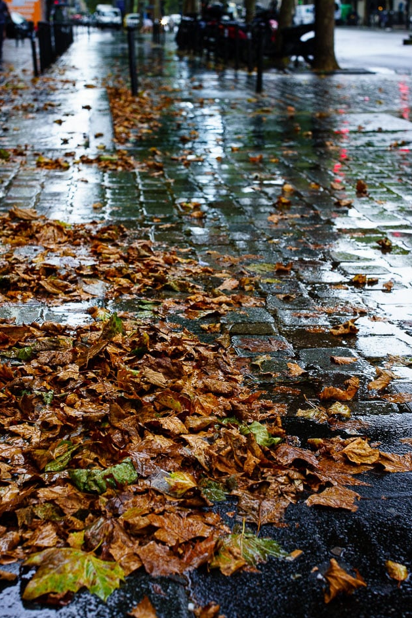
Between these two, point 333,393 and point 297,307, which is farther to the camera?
point 297,307

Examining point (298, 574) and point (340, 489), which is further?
point (340, 489)

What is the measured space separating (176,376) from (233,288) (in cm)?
133

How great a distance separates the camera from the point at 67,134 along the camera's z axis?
10735 mm

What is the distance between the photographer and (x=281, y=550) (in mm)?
2454

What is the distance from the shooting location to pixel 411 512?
2651mm

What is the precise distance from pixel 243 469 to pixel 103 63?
75.4 feet

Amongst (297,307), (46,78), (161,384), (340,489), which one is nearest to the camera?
(340,489)

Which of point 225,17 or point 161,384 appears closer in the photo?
point 161,384

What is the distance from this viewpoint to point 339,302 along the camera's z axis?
4617 mm

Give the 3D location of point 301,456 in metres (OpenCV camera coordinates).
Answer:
(0.31, 0.48, 2.94)

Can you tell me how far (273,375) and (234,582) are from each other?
1429 millimetres

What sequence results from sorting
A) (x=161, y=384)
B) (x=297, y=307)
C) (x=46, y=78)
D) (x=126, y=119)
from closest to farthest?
(x=161, y=384), (x=297, y=307), (x=126, y=119), (x=46, y=78)

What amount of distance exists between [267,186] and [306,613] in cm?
584

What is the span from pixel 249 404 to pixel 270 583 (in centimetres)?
110

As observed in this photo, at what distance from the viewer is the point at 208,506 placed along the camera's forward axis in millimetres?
2659

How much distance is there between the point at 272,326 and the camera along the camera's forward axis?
426cm

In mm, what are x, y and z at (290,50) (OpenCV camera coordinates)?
(2098, -6381, 22125)

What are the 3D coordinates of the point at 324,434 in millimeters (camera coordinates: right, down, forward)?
(410, 433, 3140)

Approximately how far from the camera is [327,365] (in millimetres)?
3776

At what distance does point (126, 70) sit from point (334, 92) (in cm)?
706

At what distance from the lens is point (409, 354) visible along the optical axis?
3.89 metres

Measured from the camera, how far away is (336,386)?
356cm
